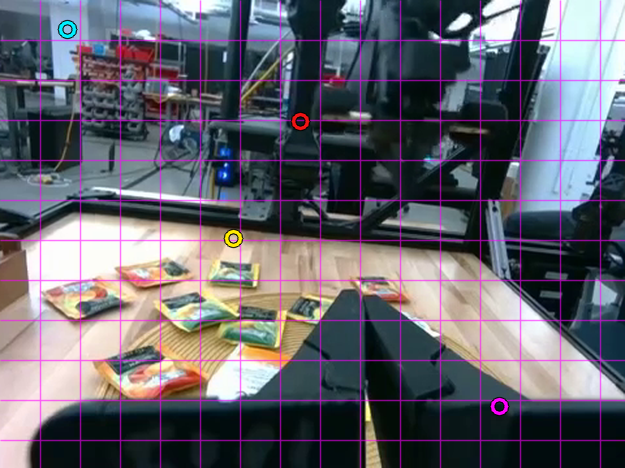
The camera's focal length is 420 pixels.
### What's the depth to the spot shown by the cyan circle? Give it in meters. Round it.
4.04

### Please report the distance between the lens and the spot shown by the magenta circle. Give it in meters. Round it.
0.04

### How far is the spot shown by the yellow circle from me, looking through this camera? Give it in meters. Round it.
0.73

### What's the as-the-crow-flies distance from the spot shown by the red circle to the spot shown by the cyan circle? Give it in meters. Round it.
4.41

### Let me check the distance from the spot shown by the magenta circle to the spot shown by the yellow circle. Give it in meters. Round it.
0.70

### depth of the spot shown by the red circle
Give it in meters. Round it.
0.69

